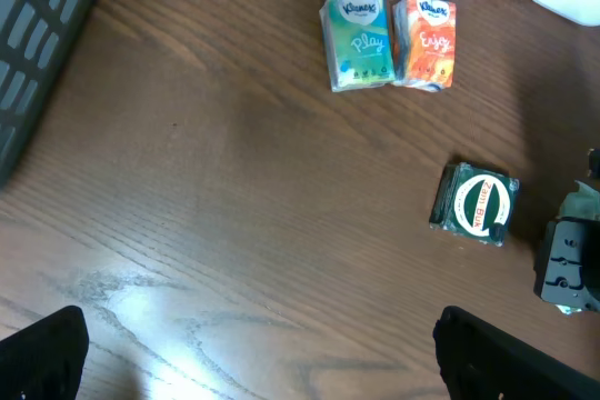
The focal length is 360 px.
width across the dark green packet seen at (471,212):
6.8 cm
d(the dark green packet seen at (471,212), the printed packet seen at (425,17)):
17.5 cm
